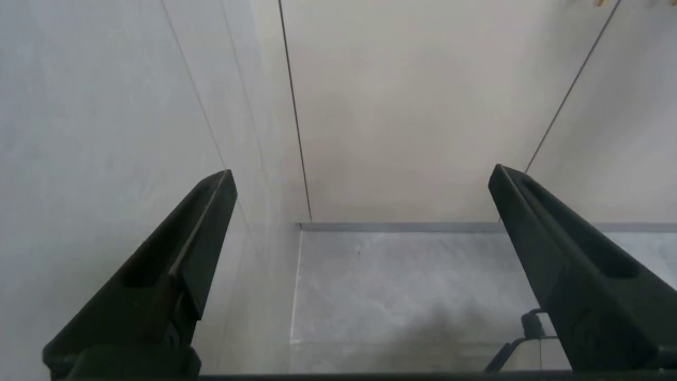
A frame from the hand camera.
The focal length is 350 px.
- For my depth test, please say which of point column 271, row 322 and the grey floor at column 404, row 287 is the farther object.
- the grey floor at column 404, row 287
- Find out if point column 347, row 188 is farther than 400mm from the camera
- yes
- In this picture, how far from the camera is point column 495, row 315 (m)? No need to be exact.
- 0.72m
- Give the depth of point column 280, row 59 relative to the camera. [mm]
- 426mm
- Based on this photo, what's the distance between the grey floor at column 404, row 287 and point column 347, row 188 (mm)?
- 279mm
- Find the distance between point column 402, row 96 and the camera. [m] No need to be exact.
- 0.48m
